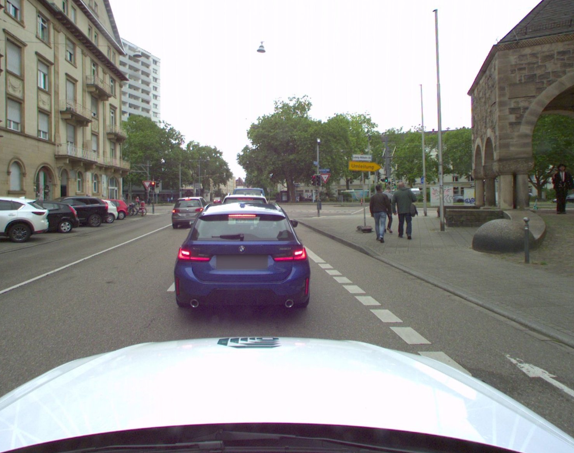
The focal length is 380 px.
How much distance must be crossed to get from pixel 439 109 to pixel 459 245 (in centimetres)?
557

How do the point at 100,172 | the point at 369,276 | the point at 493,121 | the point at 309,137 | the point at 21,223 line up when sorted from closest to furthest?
the point at 369,276 → the point at 21,223 → the point at 493,121 → the point at 100,172 → the point at 309,137

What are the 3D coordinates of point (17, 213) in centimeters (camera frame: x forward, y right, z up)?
(1269, -993, 44)

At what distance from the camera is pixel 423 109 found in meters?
23.0

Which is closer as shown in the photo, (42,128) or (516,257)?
(516,257)

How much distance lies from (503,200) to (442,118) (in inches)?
156

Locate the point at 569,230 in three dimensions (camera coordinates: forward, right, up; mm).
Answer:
(11398, 7638, -49)

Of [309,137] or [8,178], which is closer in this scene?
[8,178]

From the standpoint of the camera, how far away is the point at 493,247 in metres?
9.53

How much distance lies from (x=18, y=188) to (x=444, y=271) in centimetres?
2502

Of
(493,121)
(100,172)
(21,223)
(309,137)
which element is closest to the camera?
(21,223)

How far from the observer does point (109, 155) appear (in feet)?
124

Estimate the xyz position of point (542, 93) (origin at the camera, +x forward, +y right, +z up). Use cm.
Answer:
(1416, 890, 472)

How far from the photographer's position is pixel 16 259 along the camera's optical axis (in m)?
9.52

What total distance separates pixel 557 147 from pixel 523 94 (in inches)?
2031

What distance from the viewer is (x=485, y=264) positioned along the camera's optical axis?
27.2 feet

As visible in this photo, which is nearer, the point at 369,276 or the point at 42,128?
the point at 369,276

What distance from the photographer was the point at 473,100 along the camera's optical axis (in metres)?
20.5

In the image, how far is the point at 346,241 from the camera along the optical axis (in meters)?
12.5

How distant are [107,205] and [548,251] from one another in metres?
19.3

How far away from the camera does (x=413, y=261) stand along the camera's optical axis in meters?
8.99

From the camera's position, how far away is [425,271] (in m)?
7.86

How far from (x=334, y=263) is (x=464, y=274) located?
8.51 ft
